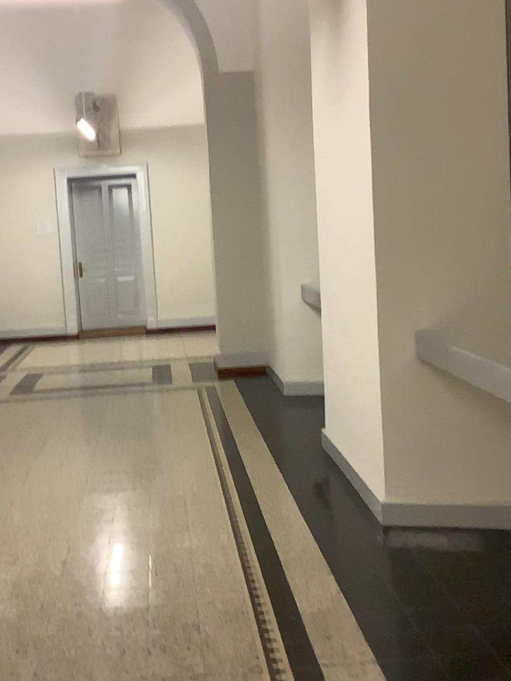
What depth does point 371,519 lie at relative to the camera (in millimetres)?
4564

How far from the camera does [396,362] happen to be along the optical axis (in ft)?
15.2

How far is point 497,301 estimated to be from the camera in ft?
14.8

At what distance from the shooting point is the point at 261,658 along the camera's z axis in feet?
10.8

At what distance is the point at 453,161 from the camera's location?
4417 mm

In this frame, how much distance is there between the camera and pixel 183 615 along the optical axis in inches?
144

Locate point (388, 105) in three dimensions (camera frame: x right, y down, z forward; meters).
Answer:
(0.63, -1.13, 4.45)

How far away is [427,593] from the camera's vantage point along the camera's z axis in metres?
3.76

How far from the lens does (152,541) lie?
173 inches

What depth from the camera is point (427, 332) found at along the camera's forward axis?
15.0ft

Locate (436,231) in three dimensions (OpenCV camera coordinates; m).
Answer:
(0.86, -0.52, 4.48)
